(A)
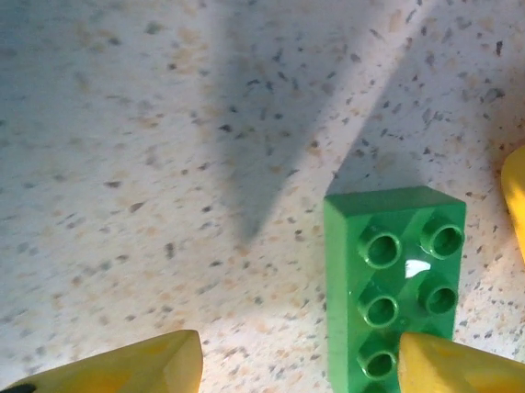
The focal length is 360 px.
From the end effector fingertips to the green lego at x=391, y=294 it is 2.8 centimetres.
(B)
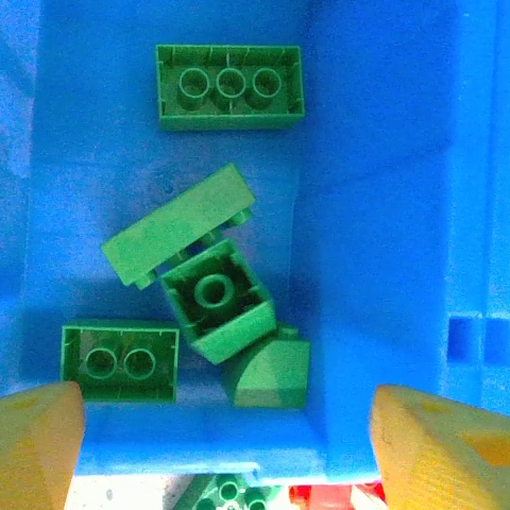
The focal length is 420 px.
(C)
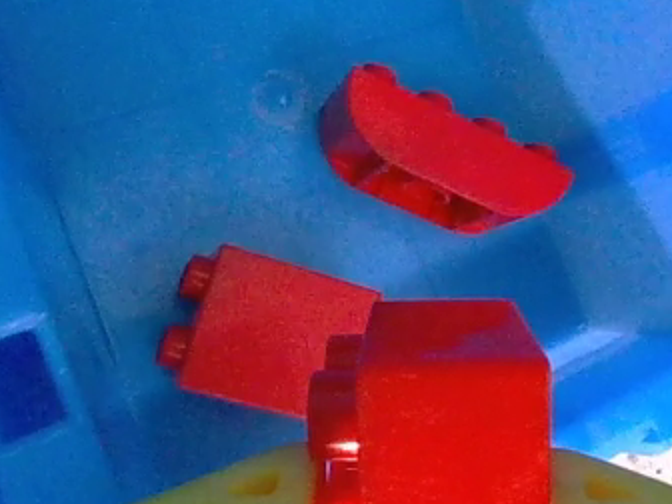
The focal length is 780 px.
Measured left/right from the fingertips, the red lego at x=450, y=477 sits 0.2 centimetres to the right.
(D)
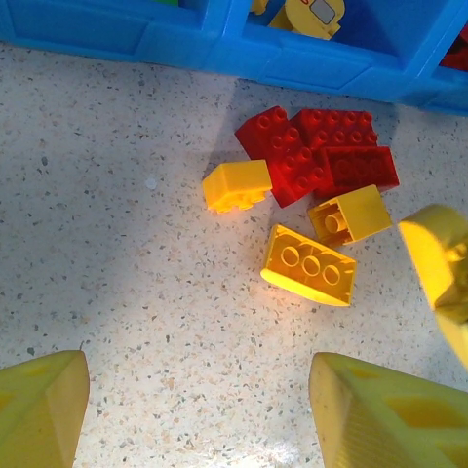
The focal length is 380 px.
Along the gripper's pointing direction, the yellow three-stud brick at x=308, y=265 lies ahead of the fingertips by 13.9 centimetres.
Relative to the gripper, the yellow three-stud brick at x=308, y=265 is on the right.
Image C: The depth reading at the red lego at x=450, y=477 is 7.8 centimetres.
